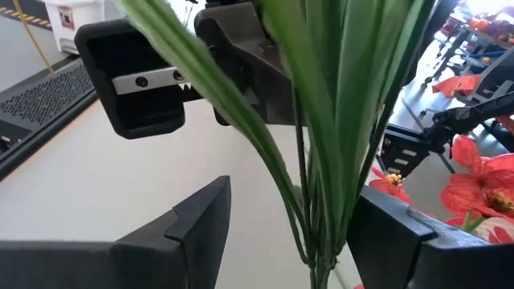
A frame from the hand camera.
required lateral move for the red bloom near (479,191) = right
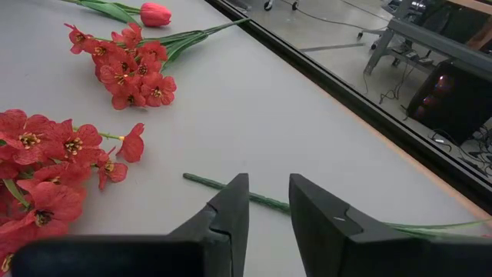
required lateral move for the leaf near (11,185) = left
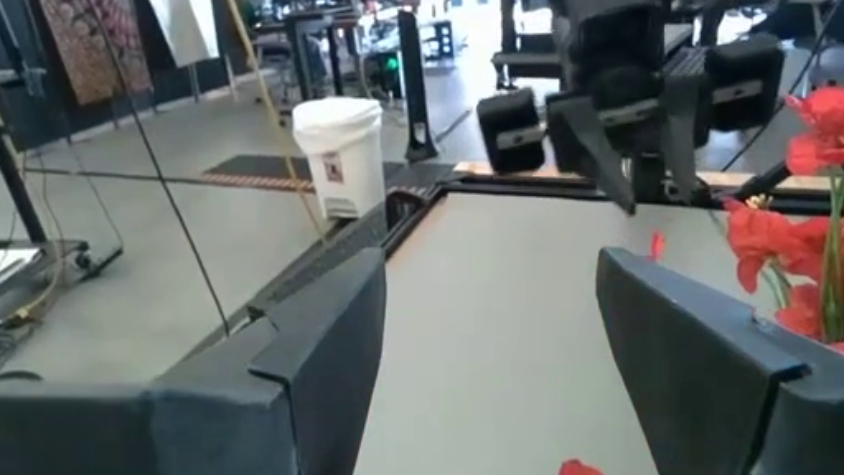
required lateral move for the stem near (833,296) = right
